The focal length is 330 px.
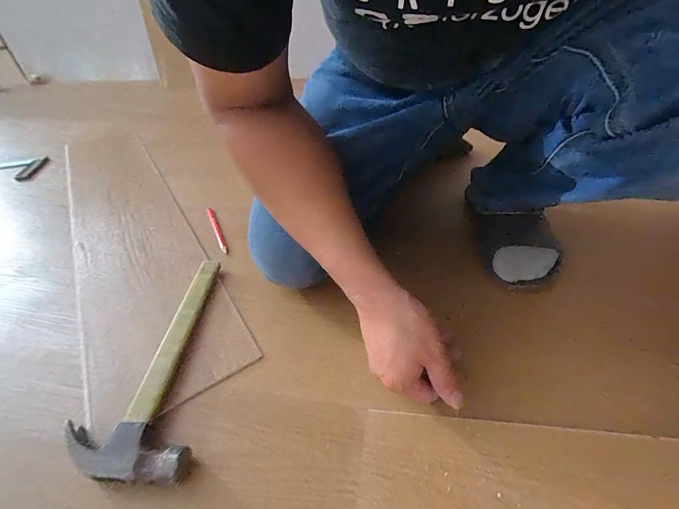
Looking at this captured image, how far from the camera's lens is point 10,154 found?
121.8 centimetres

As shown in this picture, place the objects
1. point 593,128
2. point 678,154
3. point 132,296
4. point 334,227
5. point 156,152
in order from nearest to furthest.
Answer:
1. point 678,154
2. point 593,128
3. point 334,227
4. point 132,296
5. point 156,152

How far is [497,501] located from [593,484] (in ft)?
0.26

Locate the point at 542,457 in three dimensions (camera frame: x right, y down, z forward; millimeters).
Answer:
(177, 177, 286)

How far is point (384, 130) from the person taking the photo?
38.3 cm

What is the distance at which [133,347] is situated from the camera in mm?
412

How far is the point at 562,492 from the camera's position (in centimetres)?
26.6

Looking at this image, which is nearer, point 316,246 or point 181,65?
point 316,246

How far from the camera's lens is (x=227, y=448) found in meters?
0.32

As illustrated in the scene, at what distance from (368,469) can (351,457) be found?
0.02 meters

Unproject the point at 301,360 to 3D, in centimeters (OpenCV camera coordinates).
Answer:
(-4.5, 12.5, 38.6)

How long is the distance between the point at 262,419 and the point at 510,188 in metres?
0.45

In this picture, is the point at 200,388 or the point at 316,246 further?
the point at 200,388

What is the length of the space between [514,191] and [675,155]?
0.29 m

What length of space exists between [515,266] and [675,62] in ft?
1.02

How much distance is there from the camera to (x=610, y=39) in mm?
216

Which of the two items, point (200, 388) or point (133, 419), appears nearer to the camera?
point (133, 419)

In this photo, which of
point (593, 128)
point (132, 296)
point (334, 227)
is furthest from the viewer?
point (132, 296)

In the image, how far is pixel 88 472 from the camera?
287mm

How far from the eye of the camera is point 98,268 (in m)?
0.53

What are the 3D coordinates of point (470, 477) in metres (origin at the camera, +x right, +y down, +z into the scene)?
(0.113, 0.192, 0.283)

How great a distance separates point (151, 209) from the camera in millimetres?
669

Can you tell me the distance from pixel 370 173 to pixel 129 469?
378 millimetres
